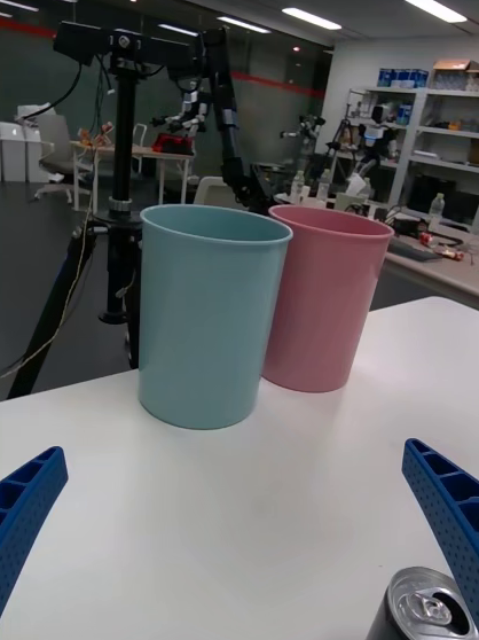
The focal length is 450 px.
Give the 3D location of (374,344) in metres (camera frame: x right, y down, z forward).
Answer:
(0.237, 0.044, 0.791)

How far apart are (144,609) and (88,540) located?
3.01 inches

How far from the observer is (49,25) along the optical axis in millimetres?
6049

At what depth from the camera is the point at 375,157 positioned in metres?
5.785

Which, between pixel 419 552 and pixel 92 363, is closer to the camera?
pixel 419 552

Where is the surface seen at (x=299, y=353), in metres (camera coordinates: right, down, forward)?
(0.079, 0.045, 0.596)

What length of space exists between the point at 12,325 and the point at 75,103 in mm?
5196

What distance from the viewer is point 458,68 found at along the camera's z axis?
6.317 metres

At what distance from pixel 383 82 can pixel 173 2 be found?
3434 millimetres

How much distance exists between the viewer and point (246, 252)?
42.8 centimetres

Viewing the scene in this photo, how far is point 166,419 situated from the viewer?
0.513 m

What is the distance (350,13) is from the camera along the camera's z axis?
6.383 m

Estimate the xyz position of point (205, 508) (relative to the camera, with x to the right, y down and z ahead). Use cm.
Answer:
(-3.1, 17.3, 40.9)

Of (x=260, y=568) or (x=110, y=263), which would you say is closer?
(x=260, y=568)

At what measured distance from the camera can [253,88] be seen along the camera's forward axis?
749.8 cm

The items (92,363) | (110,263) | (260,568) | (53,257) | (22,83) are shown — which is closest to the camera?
(260,568)

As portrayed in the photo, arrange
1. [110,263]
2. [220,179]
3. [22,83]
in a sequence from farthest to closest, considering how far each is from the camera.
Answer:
[22,83] → [220,179] → [110,263]

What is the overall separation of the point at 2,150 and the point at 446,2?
5.699m

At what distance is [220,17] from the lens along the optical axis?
22.749ft

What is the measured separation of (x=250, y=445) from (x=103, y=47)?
2.227 ft

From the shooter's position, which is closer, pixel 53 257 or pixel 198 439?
pixel 198 439

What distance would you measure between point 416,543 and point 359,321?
0.280 metres

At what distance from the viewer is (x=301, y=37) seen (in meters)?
7.389
